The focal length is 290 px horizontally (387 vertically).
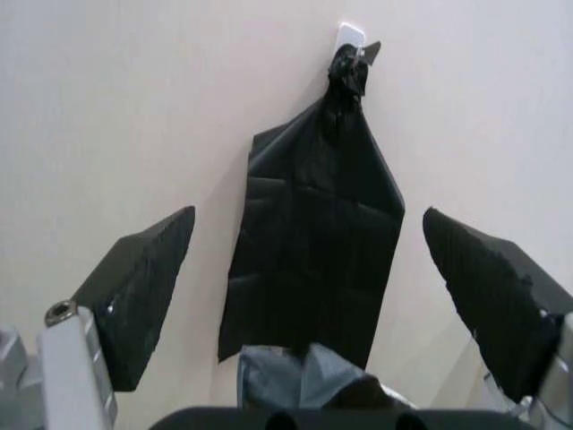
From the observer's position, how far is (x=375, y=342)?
631 millimetres

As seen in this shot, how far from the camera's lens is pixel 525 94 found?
0.611 meters

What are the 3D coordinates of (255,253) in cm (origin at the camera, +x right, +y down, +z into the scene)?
(-4.7, 4.4, 45.7)

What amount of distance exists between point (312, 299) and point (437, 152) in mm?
330

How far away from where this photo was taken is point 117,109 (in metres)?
0.403

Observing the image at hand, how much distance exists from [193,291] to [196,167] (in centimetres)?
15.8

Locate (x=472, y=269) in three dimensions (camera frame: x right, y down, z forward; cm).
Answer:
(6.2, 1.3, 9.6)

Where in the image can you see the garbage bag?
(304, 377)

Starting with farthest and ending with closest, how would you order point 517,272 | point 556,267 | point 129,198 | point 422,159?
point 556,267 > point 422,159 > point 129,198 > point 517,272

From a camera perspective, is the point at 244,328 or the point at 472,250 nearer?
the point at 472,250

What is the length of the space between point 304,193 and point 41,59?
14.87 inches

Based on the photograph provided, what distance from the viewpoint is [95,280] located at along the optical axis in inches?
3.10

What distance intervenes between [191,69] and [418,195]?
0.454 metres

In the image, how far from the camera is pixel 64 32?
368mm

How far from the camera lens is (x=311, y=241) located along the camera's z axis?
0.497 m

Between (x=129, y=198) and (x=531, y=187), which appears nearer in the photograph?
(x=129, y=198)

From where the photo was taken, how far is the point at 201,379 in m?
0.527

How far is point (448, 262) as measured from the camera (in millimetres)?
108
